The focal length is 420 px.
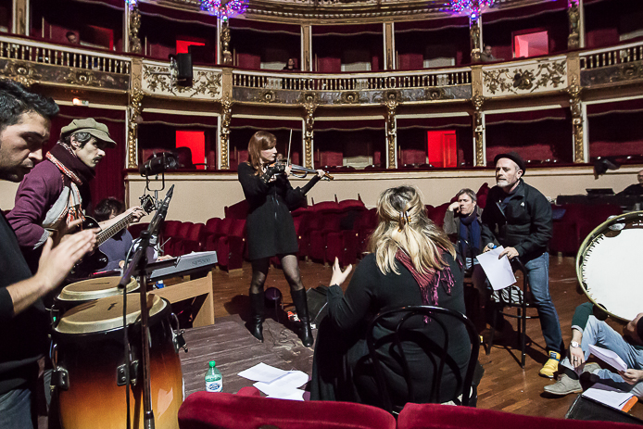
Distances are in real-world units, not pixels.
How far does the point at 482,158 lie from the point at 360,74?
4.38m

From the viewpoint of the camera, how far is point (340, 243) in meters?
7.72

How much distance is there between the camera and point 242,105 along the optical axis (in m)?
12.2

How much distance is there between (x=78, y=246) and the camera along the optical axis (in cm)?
125

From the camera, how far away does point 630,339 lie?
1527mm

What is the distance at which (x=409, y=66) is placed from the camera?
13816mm

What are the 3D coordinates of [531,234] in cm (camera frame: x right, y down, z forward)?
(164, 15, 340)

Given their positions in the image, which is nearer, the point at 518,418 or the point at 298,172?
the point at 518,418

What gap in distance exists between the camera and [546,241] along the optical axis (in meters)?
3.38

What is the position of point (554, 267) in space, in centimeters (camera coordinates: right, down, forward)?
(398, 87, 749)

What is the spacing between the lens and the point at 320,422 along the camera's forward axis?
105 cm

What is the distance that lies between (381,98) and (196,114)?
18.0ft

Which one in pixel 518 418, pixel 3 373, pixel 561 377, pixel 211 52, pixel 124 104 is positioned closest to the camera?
pixel 518 418

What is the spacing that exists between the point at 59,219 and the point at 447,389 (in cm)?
227

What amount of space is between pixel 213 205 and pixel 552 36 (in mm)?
11208

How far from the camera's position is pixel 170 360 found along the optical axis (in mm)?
1823

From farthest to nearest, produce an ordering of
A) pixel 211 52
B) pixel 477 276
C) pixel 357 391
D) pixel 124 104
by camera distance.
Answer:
pixel 211 52 > pixel 124 104 > pixel 477 276 > pixel 357 391

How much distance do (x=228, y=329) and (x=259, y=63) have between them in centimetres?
1154

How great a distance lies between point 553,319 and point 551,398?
0.63 metres

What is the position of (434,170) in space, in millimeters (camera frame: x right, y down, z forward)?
(3215, -1294, 12192)

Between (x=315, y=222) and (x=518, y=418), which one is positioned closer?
(x=518, y=418)

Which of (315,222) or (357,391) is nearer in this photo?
(357,391)

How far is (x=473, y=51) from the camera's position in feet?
39.6
